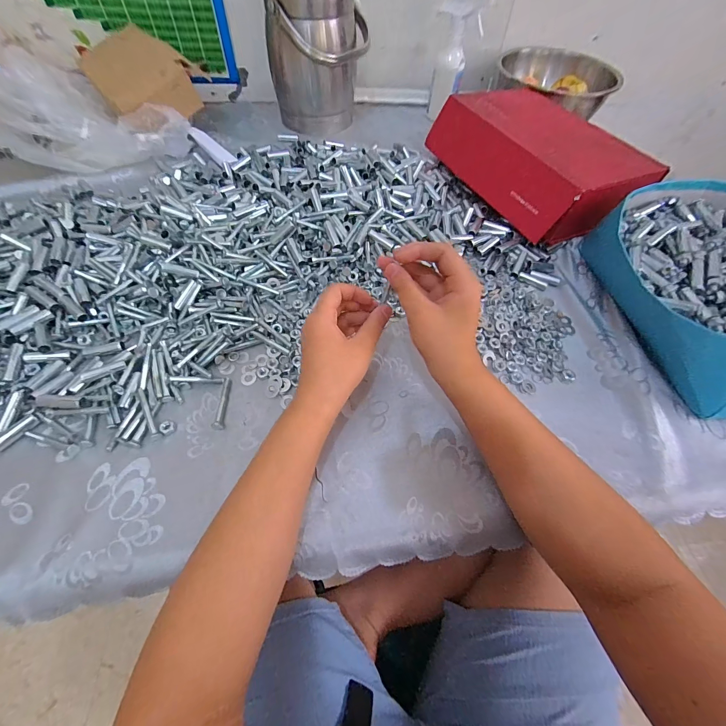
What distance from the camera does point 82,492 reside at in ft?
0.967

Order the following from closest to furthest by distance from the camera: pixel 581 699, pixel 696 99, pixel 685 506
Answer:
pixel 685 506, pixel 581 699, pixel 696 99

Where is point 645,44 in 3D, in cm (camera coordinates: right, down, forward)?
(67.8, -76.3, 79.6)

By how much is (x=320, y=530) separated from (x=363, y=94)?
0.853 m

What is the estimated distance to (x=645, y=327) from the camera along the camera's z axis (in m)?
0.382

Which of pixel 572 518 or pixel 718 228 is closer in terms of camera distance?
pixel 572 518

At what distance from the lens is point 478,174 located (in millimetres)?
524

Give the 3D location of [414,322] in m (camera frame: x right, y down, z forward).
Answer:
(0.044, -0.034, 0.282)

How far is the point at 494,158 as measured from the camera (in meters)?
0.495

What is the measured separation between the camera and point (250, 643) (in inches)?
8.82

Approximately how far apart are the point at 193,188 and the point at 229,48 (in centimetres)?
41.5

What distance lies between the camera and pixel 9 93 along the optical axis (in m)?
0.510

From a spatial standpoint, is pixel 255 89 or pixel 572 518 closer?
pixel 572 518

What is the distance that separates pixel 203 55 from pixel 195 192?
0.421 m

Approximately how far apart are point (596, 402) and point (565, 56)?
0.737m

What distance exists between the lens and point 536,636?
37.7cm

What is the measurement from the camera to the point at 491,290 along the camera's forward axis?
43.3 cm

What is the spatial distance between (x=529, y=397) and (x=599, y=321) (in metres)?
0.161

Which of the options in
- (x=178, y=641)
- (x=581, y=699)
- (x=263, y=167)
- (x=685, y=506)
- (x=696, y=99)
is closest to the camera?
(x=178, y=641)

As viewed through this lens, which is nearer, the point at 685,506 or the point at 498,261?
the point at 685,506

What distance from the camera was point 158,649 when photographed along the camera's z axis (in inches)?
8.04

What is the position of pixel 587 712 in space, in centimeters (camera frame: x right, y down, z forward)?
(23.7, 36.8, 35.0)

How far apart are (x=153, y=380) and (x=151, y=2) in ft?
2.449
